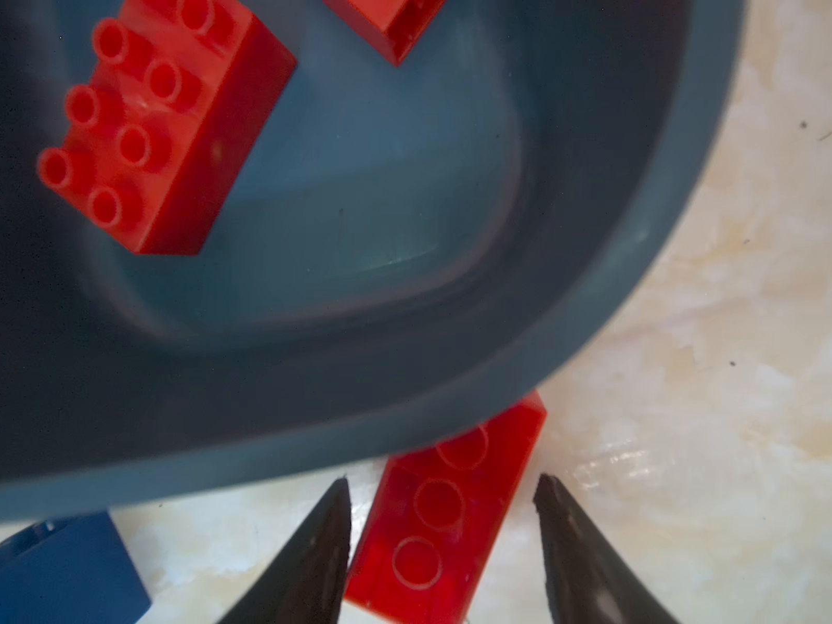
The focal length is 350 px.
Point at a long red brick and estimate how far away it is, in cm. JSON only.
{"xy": [441, 535], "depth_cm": 8.6}
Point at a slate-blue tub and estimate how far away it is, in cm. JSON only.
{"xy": [641, 226], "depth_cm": 3.6}
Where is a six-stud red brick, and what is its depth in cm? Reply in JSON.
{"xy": [155, 129], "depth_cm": 8.6}
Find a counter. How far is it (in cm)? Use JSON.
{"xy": [750, 378], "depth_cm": 9.9}
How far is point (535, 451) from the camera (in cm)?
10.6
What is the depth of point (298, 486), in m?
0.115
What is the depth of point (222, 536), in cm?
11.9
